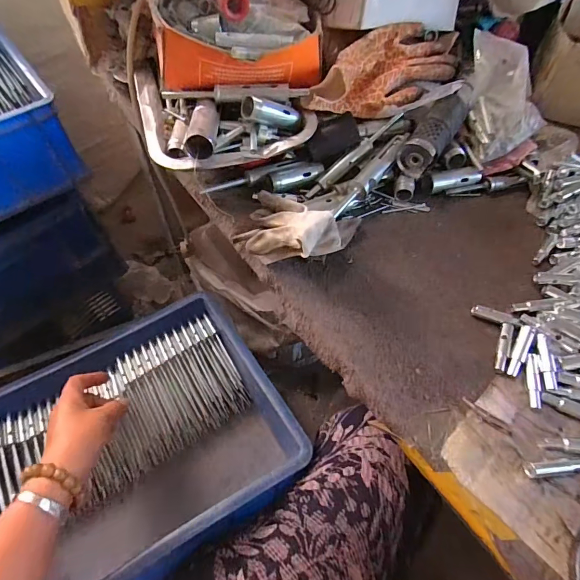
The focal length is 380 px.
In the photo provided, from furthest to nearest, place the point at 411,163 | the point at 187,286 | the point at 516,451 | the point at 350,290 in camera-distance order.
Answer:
the point at 187,286 → the point at 411,163 → the point at 350,290 → the point at 516,451

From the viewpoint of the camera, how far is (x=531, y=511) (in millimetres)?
290

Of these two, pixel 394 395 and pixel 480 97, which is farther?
pixel 480 97

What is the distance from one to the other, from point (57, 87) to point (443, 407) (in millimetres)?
1017

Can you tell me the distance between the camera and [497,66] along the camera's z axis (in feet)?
1.474

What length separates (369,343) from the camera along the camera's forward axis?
1.164ft

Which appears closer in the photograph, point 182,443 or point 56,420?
point 56,420

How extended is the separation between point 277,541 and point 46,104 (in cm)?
62.0

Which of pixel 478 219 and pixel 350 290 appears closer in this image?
pixel 350 290

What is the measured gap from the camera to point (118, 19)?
17.72 inches

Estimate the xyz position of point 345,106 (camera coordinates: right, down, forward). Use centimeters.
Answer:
(6.6, -21.8, 45.3)

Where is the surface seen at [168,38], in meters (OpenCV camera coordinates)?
(-0.119, -0.248, 0.376)

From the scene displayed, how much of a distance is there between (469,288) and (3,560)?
0.487 m

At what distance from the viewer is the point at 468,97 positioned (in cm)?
46.4

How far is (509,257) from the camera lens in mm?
423

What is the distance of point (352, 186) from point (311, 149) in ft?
0.237

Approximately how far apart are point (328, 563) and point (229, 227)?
0.358 m

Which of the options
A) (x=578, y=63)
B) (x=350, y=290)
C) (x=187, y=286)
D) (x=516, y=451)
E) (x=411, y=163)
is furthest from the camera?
(x=187, y=286)

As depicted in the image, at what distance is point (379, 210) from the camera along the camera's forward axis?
44.8 centimetres

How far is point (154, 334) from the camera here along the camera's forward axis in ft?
1.917

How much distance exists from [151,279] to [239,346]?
48.6 cm

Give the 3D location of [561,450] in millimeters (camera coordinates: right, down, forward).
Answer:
(223, 131, 312)

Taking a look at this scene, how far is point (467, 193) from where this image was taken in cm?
46.9
